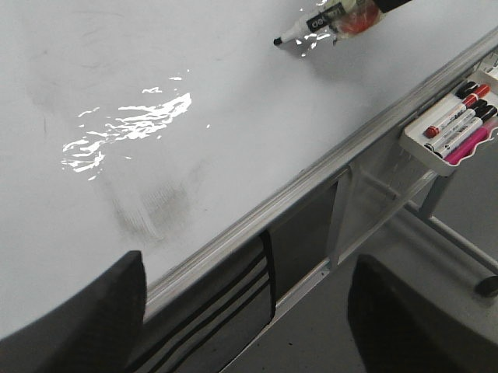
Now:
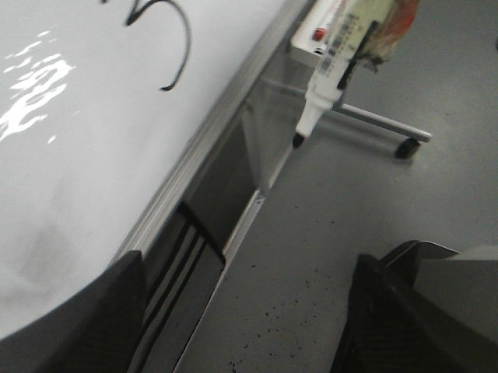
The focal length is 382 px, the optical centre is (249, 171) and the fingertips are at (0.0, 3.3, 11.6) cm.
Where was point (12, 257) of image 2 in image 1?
[150, 200]
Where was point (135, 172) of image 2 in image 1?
[253, 177]
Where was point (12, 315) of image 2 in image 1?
[130, 245]
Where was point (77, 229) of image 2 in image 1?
[198, 202]
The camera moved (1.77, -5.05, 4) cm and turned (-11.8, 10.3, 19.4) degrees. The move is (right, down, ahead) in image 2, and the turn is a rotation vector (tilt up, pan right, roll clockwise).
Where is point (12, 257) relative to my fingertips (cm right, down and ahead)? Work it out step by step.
Same point in image 1: (150, 200)
Lens distortion: small
With the camera's turn undone = (150, 200) rotated by (11.8, -10.3, -19.4) degrees = (77, 167)
Shift in y = 167 - 257 = -90 px
Pixels from centre = 167 - 171 = -4 px
Depth = (focal length · move down - pixels from centre · move ahead) / shift = (382 · (-5.05) - (-4) · 4) / (-90) = (-1929.1 - (-16)) / (-90) = -1913.1 / (-90) = 21.3 cm
Right of the camera ≈ -13.1 cm
Down from the camera ≈ 4.7 cm
From the fingertips = (right, down, depth) - fingertips = (-13.1, 4.7, 21.3) - (0.0, 3.3, 11.6) = (-13.1, 1.4, 9.7) cm
If I closed now, would that point be between the fingertips? no
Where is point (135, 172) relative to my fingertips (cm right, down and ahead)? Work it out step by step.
Same point in image 1: (253, 177)
Lens distortion: small
With the camera's turn undone = (253, 177) rotated by (11.8, -10.3, -19.4) degrees = (173, 108)
Shift in y = 108 - 172 = -64 px
Pixels from centre = 108 - 171 = -63 px
Depth = (focal length · move down - pixels from centre · move ahead) / shift = (382 · (-5.05) - (-63) · 4) / (-64) = (-1929.1 - (-252)) / (-64) = -1677.1 / (-64) = 26.2 cm
Right of the camera = (x - centre x) · depth / focal length = (135 - 249) · 26.2 / 382 = -7.8 cm
Down from the camera = (y - centre y) · depth / focal length = (172 - 171) · 26.2 / 382 = 0.1 cm
From the fingertips = (right, down, depth) - fingertips = (-7.8, 0.1, 26.2) - (0.0, 3.3, 11.6) = (-7.8, -3.2, 14.6) cm
If I closed now, would that point be between the fingertips? no
